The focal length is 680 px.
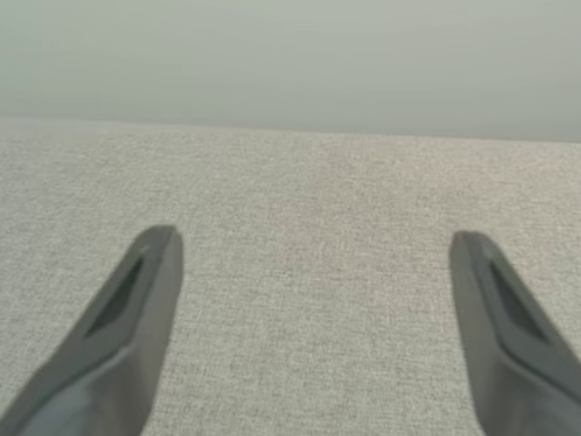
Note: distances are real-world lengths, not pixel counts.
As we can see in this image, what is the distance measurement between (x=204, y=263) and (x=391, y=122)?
1.367 feet

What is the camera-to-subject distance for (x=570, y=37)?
649 millimetres

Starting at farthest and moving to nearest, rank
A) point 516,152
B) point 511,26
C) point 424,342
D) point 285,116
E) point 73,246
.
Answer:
point 285,116 → point 511,26 → point 516,152 → point 73,246 → point 424,342

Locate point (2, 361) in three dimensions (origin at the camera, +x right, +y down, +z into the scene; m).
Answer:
(-0.140, 0.070, 0.330)

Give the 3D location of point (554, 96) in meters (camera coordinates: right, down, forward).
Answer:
(0.274, -0.126, 0.691)

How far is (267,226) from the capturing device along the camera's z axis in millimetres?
412

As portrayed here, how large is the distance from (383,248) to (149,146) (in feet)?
0.67

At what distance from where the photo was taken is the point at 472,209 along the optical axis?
1.393 feet

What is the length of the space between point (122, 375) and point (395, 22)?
640 millimetres

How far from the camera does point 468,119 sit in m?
0.72

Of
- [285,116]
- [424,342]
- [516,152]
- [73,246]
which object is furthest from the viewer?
[285,116]

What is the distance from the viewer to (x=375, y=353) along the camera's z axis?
329 millimetres

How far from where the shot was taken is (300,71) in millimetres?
725

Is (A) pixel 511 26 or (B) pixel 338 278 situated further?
(A) pixel 511 26

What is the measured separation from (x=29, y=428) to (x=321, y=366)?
25.9cm

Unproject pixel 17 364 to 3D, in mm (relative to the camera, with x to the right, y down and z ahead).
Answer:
(-132, 71, 328)

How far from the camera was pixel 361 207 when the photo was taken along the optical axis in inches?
16.82

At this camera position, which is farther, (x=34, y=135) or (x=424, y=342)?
(x=34, y=135)

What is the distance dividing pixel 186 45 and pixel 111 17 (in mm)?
88

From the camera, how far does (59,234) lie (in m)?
0.41

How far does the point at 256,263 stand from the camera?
15.08 inches

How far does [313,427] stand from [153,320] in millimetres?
221

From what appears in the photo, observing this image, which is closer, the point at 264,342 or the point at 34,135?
the point at 264,342
